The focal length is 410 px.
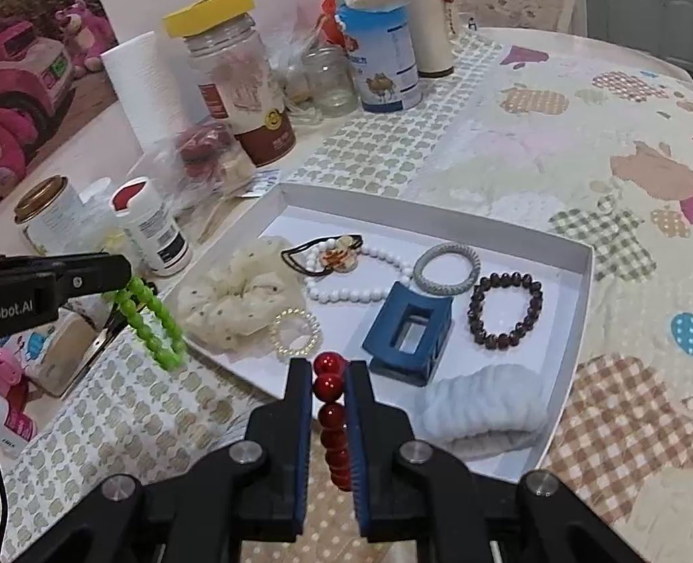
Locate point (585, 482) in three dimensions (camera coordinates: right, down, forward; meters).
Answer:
(0.154, 0.129, 0.207)

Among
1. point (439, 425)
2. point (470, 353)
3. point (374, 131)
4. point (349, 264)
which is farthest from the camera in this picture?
point (374, 131)

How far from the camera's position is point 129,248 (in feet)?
1.377

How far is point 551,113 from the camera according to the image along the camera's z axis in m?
0.497

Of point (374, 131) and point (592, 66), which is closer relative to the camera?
point (374, 131)

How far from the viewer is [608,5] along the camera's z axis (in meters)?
2.044

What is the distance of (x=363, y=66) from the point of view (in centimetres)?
54.3

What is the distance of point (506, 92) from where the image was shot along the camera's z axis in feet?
1.848

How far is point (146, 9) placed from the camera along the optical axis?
453 millimetres

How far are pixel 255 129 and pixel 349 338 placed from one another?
34.7 centimetres

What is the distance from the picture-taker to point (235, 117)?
0.509 meters

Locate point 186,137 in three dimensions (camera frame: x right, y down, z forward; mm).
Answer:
(-202, -183, 471)

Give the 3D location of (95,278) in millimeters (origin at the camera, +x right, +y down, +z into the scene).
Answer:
(-121, -1, 173)

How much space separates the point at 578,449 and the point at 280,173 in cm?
47.2

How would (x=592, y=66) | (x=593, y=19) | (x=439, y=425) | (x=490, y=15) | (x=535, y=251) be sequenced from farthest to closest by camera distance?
(x=593, y=19) → (x=490, y=15) → (x=592, y=66) → (x=535, y=251) → (x=439, y=425)

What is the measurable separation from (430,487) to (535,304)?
26.6 cm

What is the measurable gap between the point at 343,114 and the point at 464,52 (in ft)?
1.081

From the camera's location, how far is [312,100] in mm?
634

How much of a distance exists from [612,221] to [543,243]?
103 millimetres

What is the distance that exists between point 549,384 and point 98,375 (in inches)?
15.81

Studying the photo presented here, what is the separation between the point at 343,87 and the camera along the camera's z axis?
611mm

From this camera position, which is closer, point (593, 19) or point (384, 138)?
point (384, 138)

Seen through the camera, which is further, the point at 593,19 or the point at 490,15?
the point at 593,19
